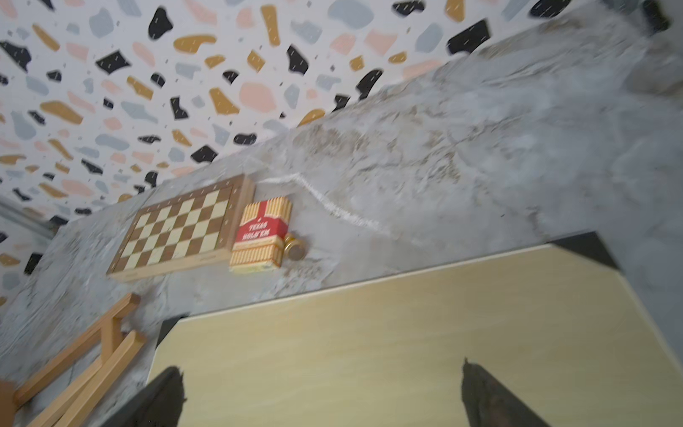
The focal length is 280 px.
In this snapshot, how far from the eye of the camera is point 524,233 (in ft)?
0.834

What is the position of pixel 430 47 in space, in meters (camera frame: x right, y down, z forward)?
(0.130, -0.229, 0.436)

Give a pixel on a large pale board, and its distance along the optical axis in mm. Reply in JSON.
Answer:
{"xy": [363, 318], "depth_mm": 264}

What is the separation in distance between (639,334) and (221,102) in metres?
0.556

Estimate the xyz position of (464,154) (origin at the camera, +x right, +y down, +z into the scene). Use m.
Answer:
(0.133, -0.060, 0.324)

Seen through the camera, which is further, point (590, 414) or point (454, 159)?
point (454, 159)

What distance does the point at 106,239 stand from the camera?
544 millimetres

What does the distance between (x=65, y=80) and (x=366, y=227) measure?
0.543 meters

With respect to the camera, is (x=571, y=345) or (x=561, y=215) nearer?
(x=571, y=345)

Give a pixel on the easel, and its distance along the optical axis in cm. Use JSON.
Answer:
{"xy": [77, 388], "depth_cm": 33.8}

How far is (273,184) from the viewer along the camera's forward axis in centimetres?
42.6

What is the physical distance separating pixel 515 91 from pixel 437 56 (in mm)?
145

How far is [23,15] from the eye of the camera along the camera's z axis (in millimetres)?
372

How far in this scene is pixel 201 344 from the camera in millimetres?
315

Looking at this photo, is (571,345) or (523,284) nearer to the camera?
(571,345)

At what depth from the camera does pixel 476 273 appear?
0.250 metres

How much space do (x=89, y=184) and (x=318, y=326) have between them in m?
0.666

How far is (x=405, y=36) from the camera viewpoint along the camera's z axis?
42.3 cm

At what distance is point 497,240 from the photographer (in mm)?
259
